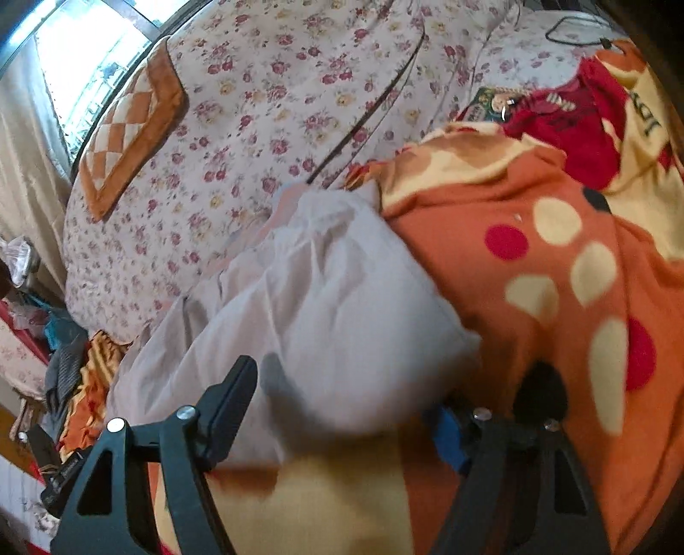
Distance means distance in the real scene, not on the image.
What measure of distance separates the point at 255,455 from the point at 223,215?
1.213 ft

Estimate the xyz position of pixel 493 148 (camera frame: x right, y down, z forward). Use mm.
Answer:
(129, -114, 156)

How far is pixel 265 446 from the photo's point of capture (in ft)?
0.39

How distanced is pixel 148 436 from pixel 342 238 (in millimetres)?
135

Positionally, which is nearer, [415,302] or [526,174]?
[415,302]

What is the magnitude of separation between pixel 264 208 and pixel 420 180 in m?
0.25

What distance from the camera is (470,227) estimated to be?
0.15m

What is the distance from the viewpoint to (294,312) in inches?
5.06

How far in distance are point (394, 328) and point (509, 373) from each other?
50 millimetres

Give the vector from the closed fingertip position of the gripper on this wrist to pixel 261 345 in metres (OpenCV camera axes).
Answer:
(-0.036, -0.009, 0.000)

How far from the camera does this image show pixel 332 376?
0.10m

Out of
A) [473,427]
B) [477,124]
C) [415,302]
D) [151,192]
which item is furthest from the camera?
[151,192]

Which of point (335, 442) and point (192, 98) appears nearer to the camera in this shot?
point (335, 442)

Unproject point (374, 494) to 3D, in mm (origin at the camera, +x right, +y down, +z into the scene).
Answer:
(18, 84, 84)

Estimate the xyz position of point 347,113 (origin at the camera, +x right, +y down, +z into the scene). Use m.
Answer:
(0.023, -0.250, 0.306)

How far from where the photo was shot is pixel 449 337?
8.3cm

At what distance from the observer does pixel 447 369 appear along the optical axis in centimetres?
8.0

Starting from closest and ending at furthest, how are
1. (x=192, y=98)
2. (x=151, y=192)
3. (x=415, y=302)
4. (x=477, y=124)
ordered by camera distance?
(x=415, y=302) < (x=477, y=124) < (x=192, y=98) < (x=151, y=192)

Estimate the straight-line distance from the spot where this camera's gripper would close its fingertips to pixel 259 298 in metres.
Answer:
0.05

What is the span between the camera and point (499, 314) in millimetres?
93

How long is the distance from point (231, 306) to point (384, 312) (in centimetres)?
9.5

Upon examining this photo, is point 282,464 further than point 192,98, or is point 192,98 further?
point 192,98

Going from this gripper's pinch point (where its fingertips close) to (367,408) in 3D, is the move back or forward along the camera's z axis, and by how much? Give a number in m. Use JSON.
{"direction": "back", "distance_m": 0.038}

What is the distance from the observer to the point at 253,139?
1.165ft

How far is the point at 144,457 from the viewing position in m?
0.06

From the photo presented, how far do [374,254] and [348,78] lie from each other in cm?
34.2

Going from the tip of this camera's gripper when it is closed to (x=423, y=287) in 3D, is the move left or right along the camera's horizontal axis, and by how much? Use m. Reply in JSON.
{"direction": "right", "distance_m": 0.036}
